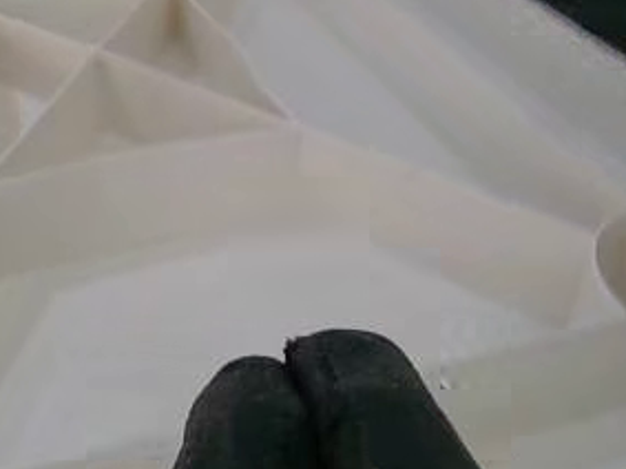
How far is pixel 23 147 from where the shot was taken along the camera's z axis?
27.3 centimetres

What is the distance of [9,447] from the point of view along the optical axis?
0.21m

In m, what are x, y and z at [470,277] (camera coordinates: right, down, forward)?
(0.044, 0.012, 0.258)

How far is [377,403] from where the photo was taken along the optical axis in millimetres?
78

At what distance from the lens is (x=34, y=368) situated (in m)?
0.23

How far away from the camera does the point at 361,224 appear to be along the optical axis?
278mm

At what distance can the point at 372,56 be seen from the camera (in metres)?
0.39

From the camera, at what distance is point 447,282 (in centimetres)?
26.3

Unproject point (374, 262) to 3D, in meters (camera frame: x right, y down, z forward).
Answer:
(0.018, 0.008, 0.274)

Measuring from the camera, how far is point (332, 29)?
0.41 meters

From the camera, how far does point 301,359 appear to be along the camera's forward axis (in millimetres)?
91

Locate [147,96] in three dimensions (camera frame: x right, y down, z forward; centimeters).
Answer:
(-5.8, -4.8, 31.0)

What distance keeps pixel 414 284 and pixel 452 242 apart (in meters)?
0.02
